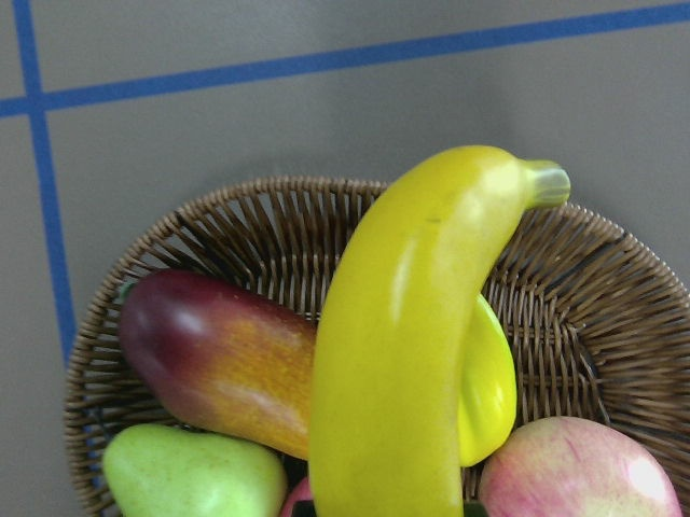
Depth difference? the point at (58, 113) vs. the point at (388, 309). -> 172 millimetres
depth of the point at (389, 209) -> 116 millimetres
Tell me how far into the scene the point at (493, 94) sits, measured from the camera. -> 269 millimetres
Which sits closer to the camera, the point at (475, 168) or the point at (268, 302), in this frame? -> the point at (475, 168)
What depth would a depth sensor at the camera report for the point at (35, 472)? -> 280 millimetres
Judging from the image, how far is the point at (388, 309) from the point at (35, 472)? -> 279 millimetres
